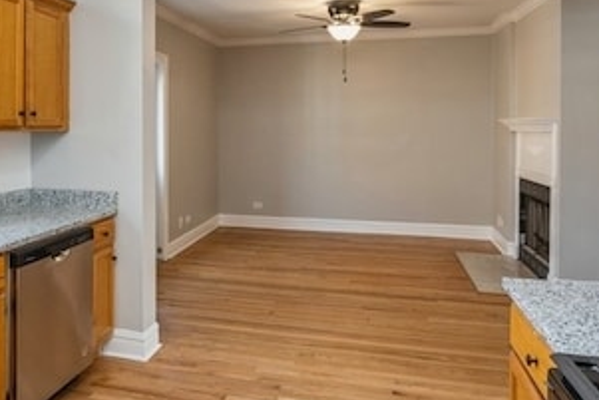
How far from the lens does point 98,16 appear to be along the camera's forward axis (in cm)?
306

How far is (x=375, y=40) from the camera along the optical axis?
21.6 ft

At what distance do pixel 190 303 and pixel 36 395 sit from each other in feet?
5.86

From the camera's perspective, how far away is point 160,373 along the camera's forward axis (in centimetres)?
315

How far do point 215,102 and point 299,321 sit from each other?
12.7 feet

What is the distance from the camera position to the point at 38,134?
3238 millimetres

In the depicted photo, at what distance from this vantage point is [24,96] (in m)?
2.72

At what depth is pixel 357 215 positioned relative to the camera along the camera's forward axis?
700 centimetres

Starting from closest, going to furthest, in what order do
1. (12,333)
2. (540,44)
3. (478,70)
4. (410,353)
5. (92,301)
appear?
1. (12,333)
2. (92,301)
3. (410,353)
4. (540,44)
5. (478,70)

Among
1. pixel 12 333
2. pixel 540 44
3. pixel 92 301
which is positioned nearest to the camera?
pixel 12 333

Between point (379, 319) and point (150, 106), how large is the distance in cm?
235

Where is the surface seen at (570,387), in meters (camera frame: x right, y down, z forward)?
(0.57, 0.39, 1.24)

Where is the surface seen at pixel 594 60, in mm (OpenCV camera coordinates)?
(2449, -1211, 4475)

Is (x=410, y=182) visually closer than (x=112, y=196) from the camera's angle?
No

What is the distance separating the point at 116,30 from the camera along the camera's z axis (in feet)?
10.0

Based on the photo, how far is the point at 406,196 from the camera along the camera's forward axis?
6.85 metres

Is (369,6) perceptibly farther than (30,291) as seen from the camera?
Yes

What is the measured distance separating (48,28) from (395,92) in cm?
470

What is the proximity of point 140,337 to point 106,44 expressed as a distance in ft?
6.17

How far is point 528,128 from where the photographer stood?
5264 millimetres

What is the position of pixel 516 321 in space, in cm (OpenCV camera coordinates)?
(70, 38, 185)

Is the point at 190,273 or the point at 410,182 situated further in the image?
the point at 410,182

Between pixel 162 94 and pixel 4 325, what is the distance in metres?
3.30
